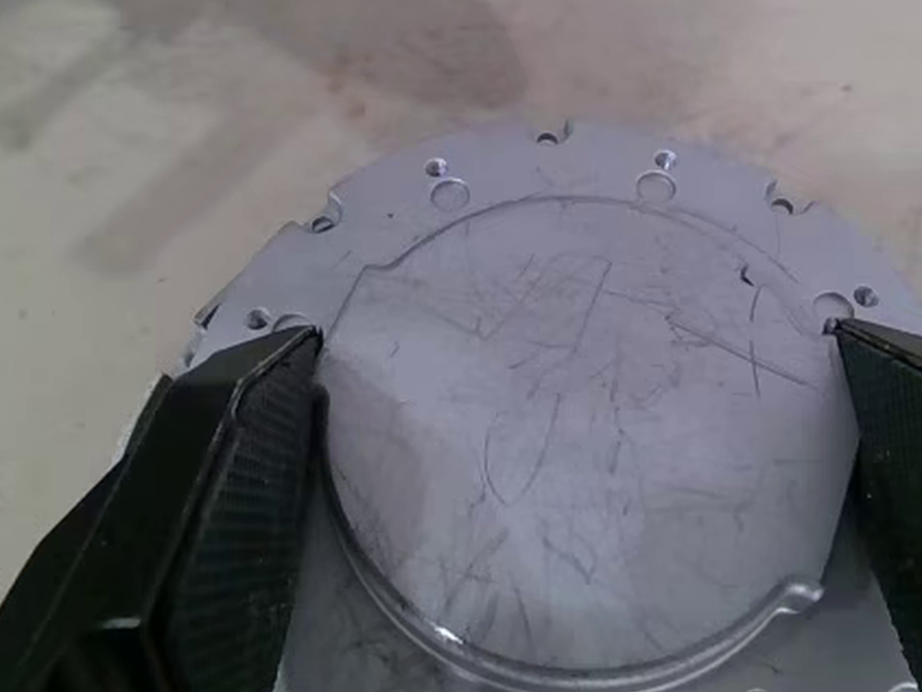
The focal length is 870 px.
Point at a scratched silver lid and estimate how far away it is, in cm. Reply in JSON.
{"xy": [595, 422], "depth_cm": 9.5}
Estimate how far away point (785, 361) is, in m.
0.099
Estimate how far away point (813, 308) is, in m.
0.105
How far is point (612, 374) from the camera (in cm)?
9.8
